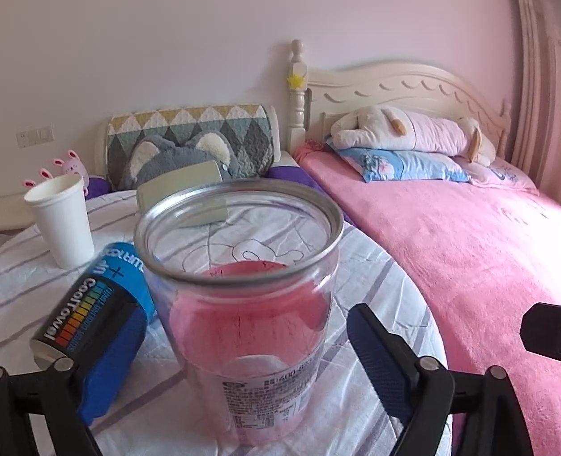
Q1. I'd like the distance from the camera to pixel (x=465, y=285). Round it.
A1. Approx. 49 cm

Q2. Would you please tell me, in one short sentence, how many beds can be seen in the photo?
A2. There is one bed in the photo.

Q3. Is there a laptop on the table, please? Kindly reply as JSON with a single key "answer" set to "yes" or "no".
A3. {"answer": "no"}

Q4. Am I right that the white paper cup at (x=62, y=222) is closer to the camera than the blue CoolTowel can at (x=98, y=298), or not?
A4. Nope

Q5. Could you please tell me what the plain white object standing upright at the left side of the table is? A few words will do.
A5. A white paper cup

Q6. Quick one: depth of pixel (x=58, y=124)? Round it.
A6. Approx. 94 cm

